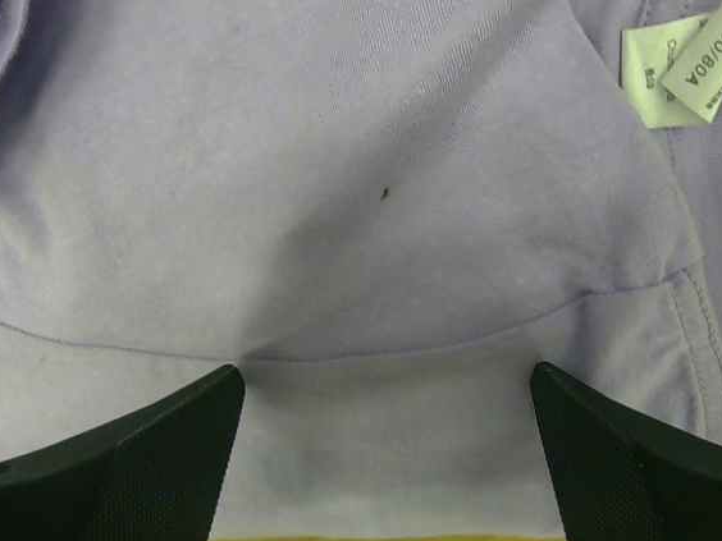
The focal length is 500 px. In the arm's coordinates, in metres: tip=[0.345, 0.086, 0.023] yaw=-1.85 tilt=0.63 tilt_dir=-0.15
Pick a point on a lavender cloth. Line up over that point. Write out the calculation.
Lavender cloth: pixel (382, 205)
Where the gripper would land: (386, 367)
Gap right in the image ≈ -0.001 m
Gap up in the image ≈ 0.050 m
Image right, in the arm's axes = (cos(yaw), sin(yaw)) = (cos(-1.85), sin(-1.85)) = (-0.276, -0.961)
Image up, in the arm's axes = (-sin(yaw), cos(yaw)) = (0.961, -0.276)
Move = gap right × image right + gap up × image up = -0.001 × (-0.276, -0.961) + 0.050 × (0.961, -0.276) = (0.048, -0.013) m
Goal = tip + move = (0.345, 0.086) + (0.048, -0.013) = (0.393, 0.073) m
Distance to move = √(0.048² + (-0.013)²) = 0.050 m
Lined up before the move (within 0.02 m)? 0.050 ≥ 0.02, so no
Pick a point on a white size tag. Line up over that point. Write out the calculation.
White size tag: pixel (700, 76)
Where the gripper would land: (386, 367)
Gap right in the image ≈ 0.082 m
Gap up in the image ≈ 0.082 m
Image right, in the arm's axes = (cos(yaw), sin(yaw)) = (cos(-1.85), sin(-1.85)) = (-0.276, -0.961)
Image up, in the arm's axes = (-sin(yaw), cos(yaw)) = (0.961, -0.276)
Move = gap right × image right + gap up × image up = 0.082 × (-0.276, -0.961) + 0.082 × (0.961, -0.276) = (0.056, -0.101) m
Goal = tip + move = (0.345, 0.086) + (0.056, -0.101) = (0.401, -0.015) m
Distance to move = √(0.056² + (-0.101)²) = 0.115 m
Lined up before the move (within 0.02 m)? 0.115 ≥ 0.02, so no
